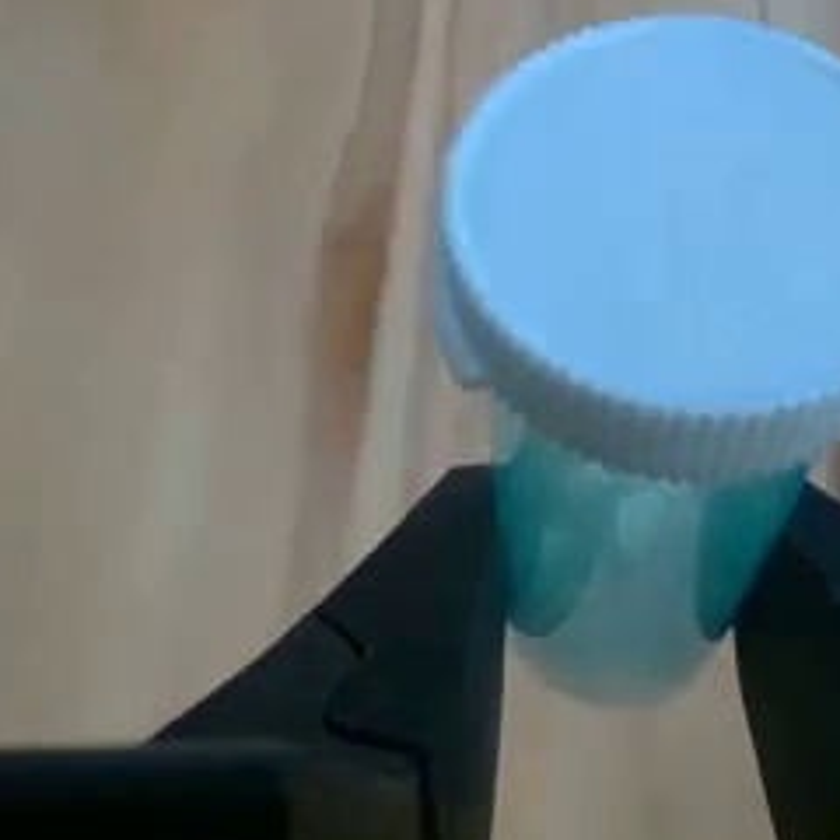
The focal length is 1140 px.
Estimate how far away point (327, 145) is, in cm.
26.1
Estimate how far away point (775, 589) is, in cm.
8.4
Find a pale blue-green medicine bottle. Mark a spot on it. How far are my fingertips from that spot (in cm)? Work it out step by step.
Where the fingertips would meet: at (621, 509), depth ≈ 10.9 cm
Pale blue-green medicine bottle: at (694, 232), depth ≈ 6.1 cm
Forward = object depth - fingertip depth = 6.1 - 10.9 = -4.8 cm
Right of the fingertips ≈ -0.1 cm
Down from the fingertips ≈ -2.3 cm
Straight-line distance = √(forward² + right² + down²) = √((-4.8)² + (-0.1)² + (-2.3)²) = 5.3 cm
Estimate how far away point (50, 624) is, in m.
0.216
